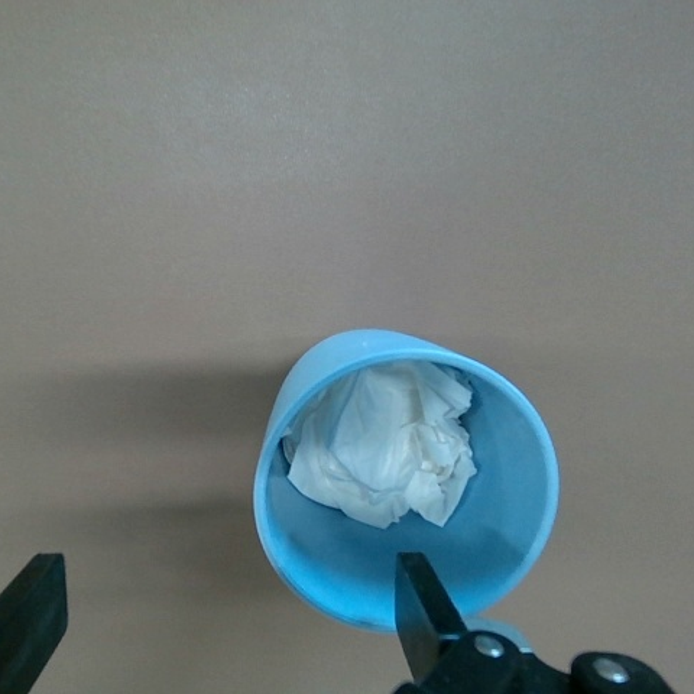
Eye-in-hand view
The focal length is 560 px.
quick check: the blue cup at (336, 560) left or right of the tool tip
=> Right.
